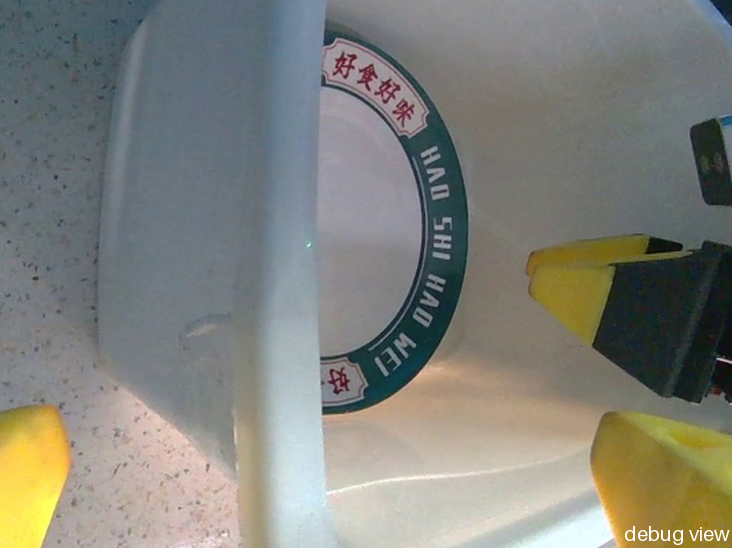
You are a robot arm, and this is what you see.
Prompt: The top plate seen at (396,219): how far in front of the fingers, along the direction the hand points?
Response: About 21.0 centimetres.

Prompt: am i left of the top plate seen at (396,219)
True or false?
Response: True.

